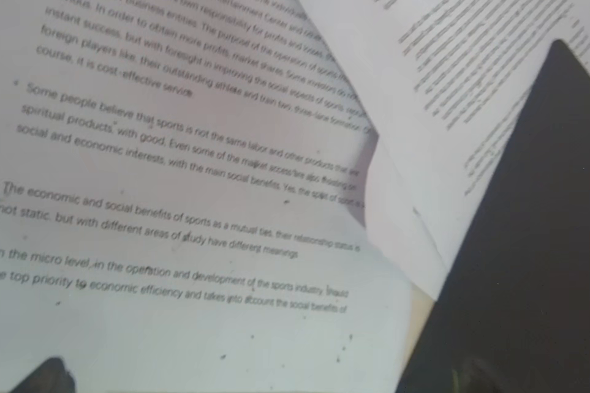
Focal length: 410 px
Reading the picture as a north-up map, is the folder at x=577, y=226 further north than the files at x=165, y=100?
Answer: no
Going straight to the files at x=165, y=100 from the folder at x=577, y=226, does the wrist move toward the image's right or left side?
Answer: left
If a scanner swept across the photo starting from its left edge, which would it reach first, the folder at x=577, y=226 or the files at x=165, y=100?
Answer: the files
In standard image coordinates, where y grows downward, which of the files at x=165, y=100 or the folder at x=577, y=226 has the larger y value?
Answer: the folder
